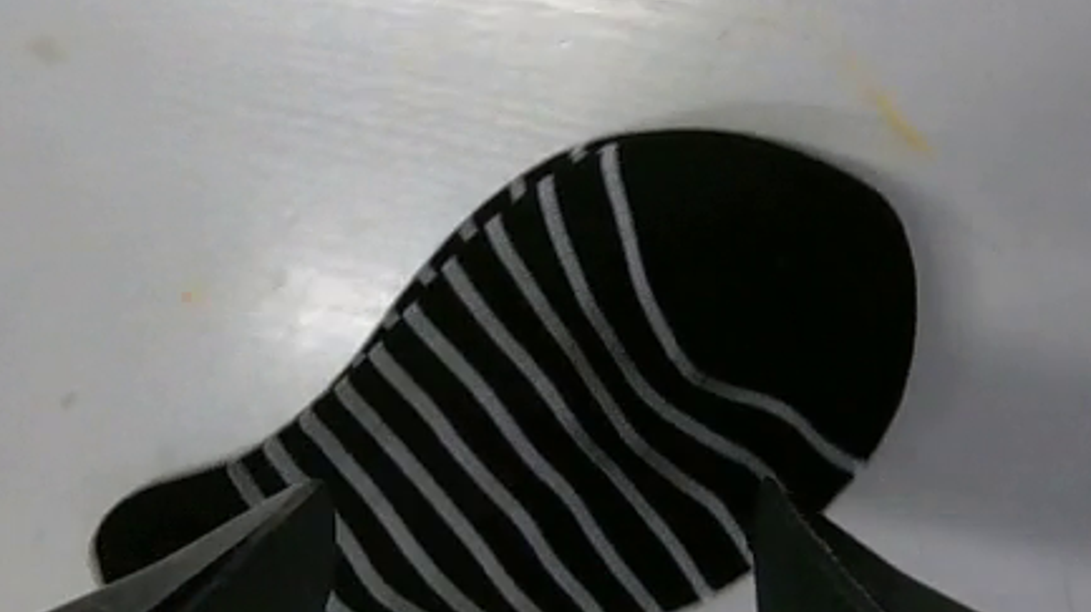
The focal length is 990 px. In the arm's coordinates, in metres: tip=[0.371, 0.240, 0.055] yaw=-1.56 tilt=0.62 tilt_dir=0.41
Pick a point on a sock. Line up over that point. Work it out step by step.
Sock: pixel (663, 323)
Going straight down, the gripper lands at: (603, 427)
Offset right in the picture ≈ 0.011 m
Offset up in the picture ≈ 0.021 m
Picture right, in the arm's axes = (cos(yaw), sin(yaw)) = (cos(-1.56), sin(-1.56)) = (0.011, -1.000)
Picture up, in the arm's axes = (-sin(yaw), cos(yaw)) = (1.000, 0.011)
Move = offset right × picture right + offset up × picture up = 0.011 × (0.011, -1.000) + 0.021 × (1.000, 0.011) = (0.021, -0.011) m
Goal = tip + move = (0.371, 0.240) + (0.021, -0.011) = (0.392, 0.229) m
Distance to move = √(0.021² + (-0.011)²) = 0.024 m
Lined up to begin with (within 0.02 m)? 0.024 ≥ 0.02, so no
